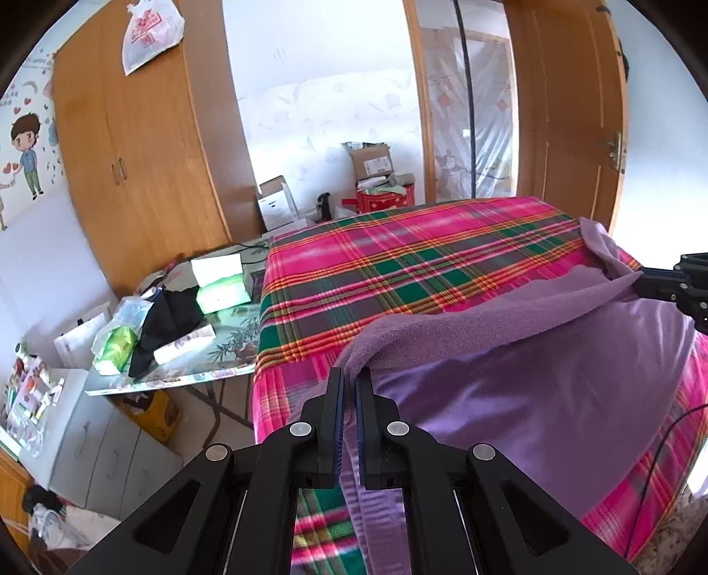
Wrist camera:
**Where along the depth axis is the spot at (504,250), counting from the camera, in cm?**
42.1 centimetres

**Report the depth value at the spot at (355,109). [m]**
1.150 metres

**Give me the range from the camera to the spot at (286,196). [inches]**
51.9 inches

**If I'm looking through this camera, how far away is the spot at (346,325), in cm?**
32.8 centimetres

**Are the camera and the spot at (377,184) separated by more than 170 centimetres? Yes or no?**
No

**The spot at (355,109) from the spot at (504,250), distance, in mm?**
1196 millimetres

